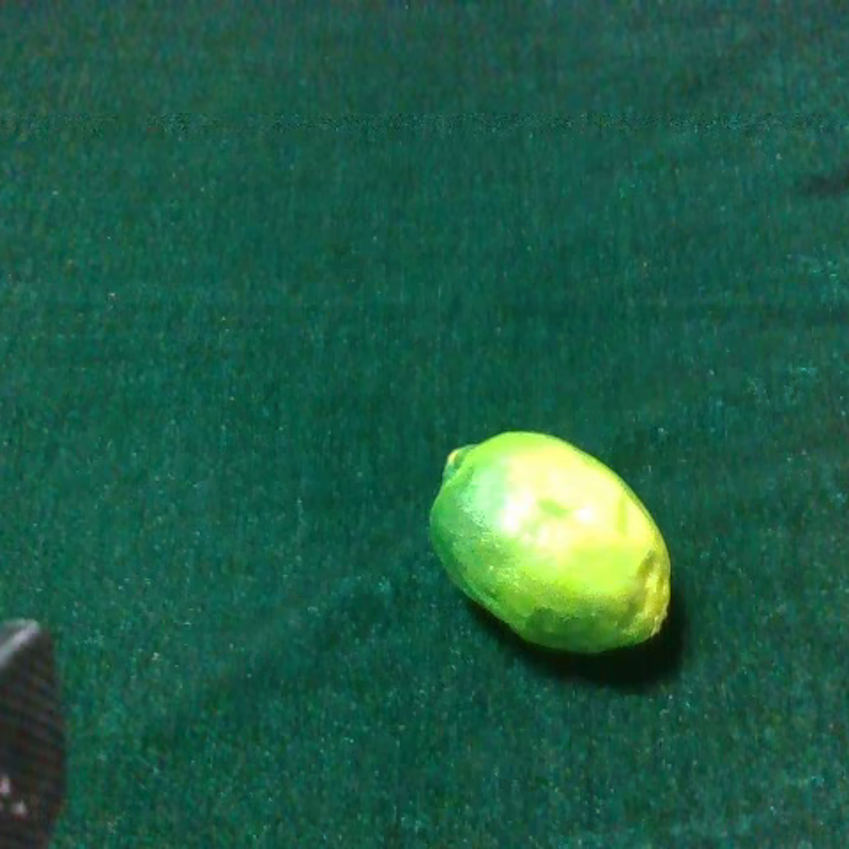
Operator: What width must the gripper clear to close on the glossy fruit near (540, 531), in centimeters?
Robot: roughly 5.9 centimeters
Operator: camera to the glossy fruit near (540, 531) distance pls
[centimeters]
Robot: roughly 33.3 centimeters
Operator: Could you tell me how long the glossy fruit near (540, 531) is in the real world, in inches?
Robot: roughly 3.5 inches
